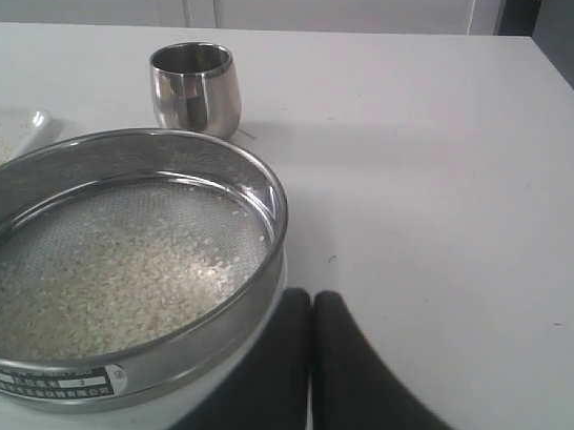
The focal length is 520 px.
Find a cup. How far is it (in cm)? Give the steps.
Pixel: (192, 75)
Opposite edges: (153, 95), (238, 88)
Apparent span = √((238 - 153)² + (95 - 88)²) = 85 px
True span ≈ 7.2 cm
Depth = focal length · true span / apparent span = 520 · 7.2 / 85 = 44.0 cm
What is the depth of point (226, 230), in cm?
38.1
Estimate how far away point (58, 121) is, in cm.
51.5
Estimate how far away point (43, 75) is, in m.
0.603
